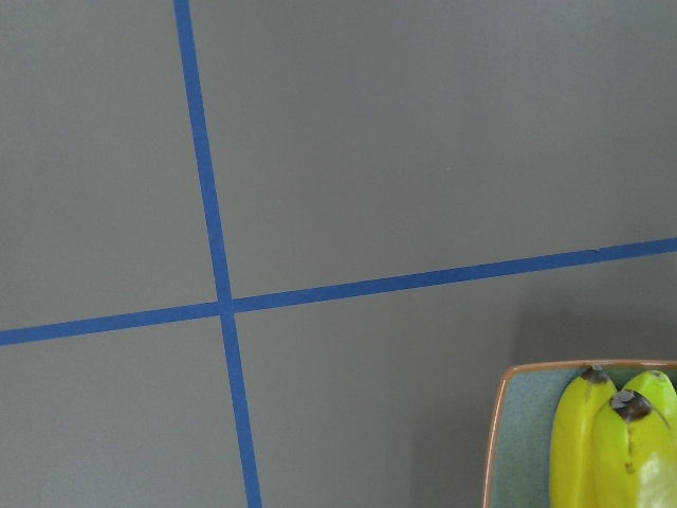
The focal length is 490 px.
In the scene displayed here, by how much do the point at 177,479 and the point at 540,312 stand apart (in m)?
0.290

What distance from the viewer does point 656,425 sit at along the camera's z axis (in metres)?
0.237

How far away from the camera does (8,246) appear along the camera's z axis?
33.7 centimetres

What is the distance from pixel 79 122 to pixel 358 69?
0.193 metres

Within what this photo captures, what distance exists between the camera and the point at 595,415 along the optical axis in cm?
28.0

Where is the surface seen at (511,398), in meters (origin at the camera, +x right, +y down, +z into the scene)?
(0.105, 0.086, 0.297)

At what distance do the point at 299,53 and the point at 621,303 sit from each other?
0.961ft

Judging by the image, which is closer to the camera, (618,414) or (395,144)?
(618,414)

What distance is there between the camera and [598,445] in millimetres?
257

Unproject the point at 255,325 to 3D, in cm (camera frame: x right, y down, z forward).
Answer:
(-5.9, 4.9, 34.9)

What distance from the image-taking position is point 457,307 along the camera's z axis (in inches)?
13.98

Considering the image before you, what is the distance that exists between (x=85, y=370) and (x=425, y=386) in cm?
24.3

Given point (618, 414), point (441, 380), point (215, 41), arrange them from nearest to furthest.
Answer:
point (618, 414) < point (215, 41) < point (441, 380)

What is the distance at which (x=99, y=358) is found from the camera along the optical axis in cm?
34.6

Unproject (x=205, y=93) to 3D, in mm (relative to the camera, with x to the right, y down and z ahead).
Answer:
(-91, -111, 336)

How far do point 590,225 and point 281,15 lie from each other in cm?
26.4

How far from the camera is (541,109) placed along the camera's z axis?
0.348 metres

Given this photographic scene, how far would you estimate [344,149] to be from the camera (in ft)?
1.126

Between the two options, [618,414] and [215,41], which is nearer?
[618,414]

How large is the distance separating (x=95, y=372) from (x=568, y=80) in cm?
39.3

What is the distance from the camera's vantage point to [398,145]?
0.345 m

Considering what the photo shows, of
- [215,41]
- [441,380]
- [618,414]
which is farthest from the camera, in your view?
[441,380]
